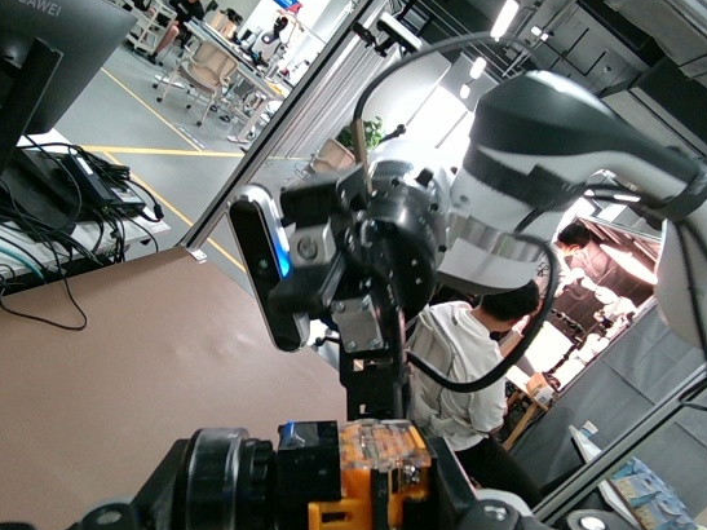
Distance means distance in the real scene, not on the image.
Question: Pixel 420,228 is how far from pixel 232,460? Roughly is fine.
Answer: 21 centimetres

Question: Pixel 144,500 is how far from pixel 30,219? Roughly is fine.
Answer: 99 centimetres

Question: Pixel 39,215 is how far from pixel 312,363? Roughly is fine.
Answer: 71 centimetres

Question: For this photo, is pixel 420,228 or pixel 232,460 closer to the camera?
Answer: Pixel 232,460

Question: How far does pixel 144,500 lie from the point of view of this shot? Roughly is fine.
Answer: 12 centimetres

